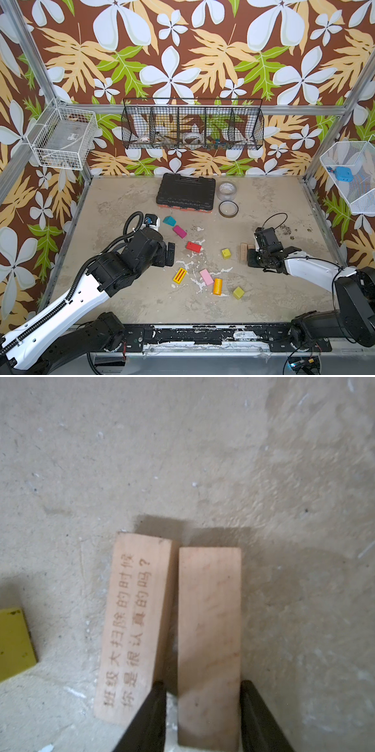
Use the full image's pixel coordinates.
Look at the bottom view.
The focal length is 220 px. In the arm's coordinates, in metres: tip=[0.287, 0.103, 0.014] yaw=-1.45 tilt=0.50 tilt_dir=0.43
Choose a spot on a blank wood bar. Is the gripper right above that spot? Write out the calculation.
Blank wood bar: pixel (209, 646)
Where the gripper would land: (199, 695)
Gap right in the image: about 0.006 m
Gap up in the image: about 0.022 m
Image right, in the arm's axes = (cos(yaw), sin(yaw)) = (cos(-1.45), sin(-1.45)) = (0.121, -0.993)
Image up, in the arm's axes = (-sin(yaw), cos(yaw)) = (0.993, 0.121)
Move = gap right * image right + gap up * image up = 0.006 * (0.121, -0.993) + 0.022 * (0.993, 0.121) = (0.023, -0.003) m
Goal = tip + move = (0.287, 0.103) + (0.023, -0.003) = (0.310, 0.100) m
Distance to move = sqrt(0.023^2 + (-0.003)^2) = 0.023 m
Lined up (within 0.02 m)? 0.023 >= 0.02, so no
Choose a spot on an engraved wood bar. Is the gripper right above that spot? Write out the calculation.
Engraved wood bar: pixel (132, 625)
Where the gripper would land: (199, 695)
Gap right in the image: about -0.026 m
Gap up in the image: about 0.029 m
Image right, in the arm's axes = (cos(yaw), sin(yaw)) = (cos(-1.45), sin(-1.45)) = (0.121, -0.993)
Image up, in the arm's axes = (-sin(yaw), cos(yaw)) = (0.993, 0.121)
Move = gap right * image right + gap up * image up = -0.026 * (0.121, -0.993) + 0.029 * (0.993, 0.121) = (0.026, 0.029) m
Goal = tip + move = (0.287, 0.103) + (0.026, 0.029) = (0.313, 0.132) m
Distance to move = sqrt(0.026^2 + 0.029^2) = 0.039 m
Lined up (within 0.02 m)? 0.039 >= 0.02, so no
